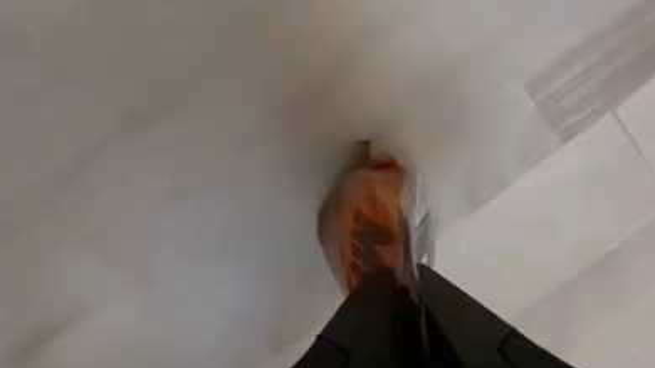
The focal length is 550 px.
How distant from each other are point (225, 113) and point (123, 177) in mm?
41

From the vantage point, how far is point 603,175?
0.633 feet

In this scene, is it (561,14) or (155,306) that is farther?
(155,306)

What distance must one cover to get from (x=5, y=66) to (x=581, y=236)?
0.206 meters

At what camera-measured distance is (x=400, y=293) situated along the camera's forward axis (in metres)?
0.090

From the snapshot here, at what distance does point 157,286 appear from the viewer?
19.6cm

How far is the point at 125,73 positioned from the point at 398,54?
8.8cm

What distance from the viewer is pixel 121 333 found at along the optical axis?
201mm

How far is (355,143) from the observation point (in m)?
0.186

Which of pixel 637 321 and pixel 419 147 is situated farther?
pixel 637 321

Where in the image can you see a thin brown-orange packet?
(370, 227)

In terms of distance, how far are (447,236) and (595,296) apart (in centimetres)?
6.6

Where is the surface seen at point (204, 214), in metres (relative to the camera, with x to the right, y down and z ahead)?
(-0.043, 0.011, 0.190)

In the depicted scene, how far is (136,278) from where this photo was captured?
7.68 inches

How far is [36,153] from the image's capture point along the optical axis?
0.181m

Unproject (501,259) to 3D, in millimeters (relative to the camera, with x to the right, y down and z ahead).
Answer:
(65, 28, 200)

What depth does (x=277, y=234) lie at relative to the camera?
0.193 meters

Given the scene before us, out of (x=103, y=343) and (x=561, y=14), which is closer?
(x=561, y=14)
